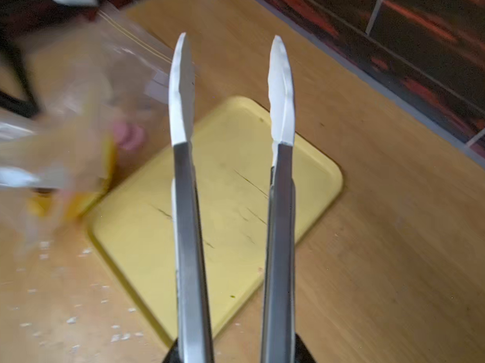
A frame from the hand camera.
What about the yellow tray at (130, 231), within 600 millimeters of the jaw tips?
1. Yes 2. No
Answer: 1
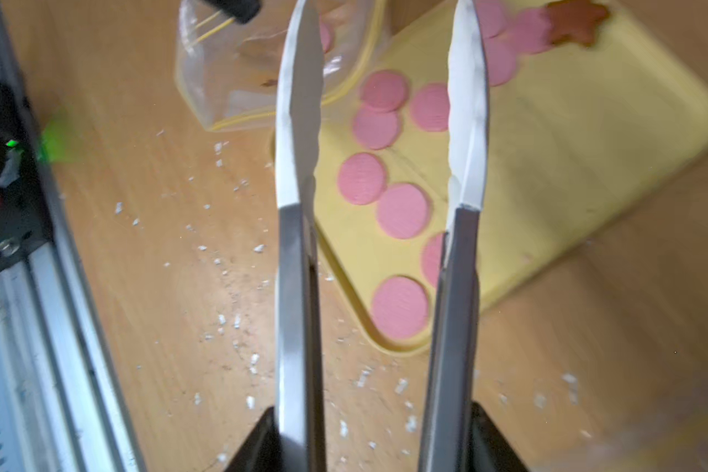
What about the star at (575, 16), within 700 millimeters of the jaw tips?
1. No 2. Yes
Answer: 2
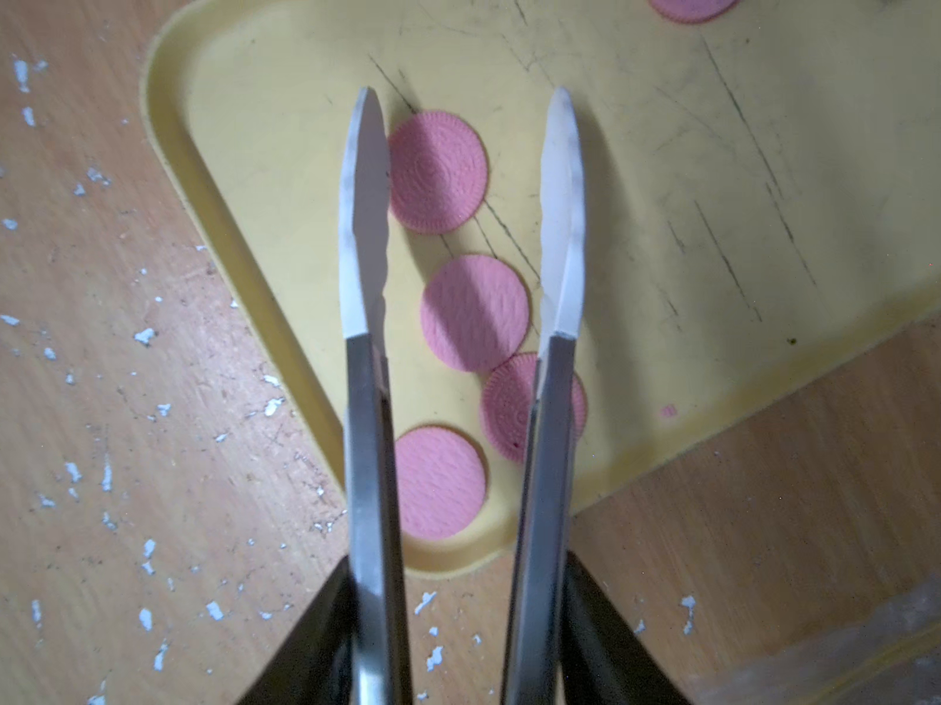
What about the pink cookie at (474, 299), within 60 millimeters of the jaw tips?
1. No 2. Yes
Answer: 1
